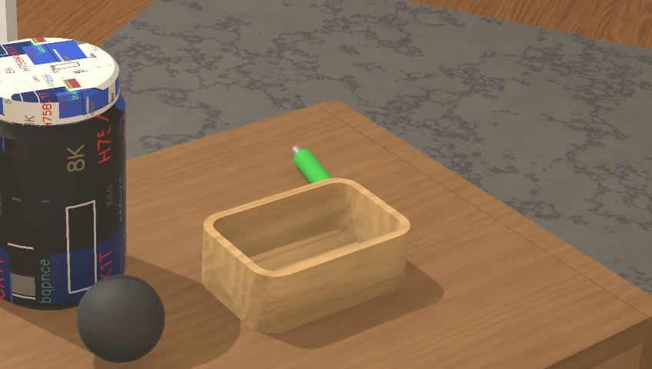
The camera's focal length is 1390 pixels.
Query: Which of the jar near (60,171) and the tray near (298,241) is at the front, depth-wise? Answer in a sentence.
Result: Between the tray near (298,241) and the jar near (60,171), the nearer to the camera turns out to be the jar.
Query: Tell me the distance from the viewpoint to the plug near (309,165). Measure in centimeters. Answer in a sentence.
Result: The distance between the lens and the plug near (309,165) is 78.6cm.
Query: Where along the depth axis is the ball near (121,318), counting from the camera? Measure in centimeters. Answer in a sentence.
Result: Relative to the camera, the ball near (121,318) sits at a depth of 61.2cm.
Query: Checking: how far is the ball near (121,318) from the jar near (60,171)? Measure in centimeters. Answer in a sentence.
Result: From the ball near (121,318) to the jar near (60,171) it is 7.2cm.
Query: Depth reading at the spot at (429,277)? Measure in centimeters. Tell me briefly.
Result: The camera is separated from the spot at (429,277) by 71.5cm.
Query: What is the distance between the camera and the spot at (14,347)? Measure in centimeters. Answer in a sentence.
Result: The estimated depth of the spot at (14,347) from the camera is 64.0cm.
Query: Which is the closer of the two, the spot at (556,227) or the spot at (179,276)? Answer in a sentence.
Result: Of the spot at (556,227) and the spot at (179,276), nearest the camera position is the spot at (179,276).
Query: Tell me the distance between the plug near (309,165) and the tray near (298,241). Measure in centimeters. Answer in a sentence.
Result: A straight line from the plug near (309,165) to the tray near (298,241) would be 6.9cm long.
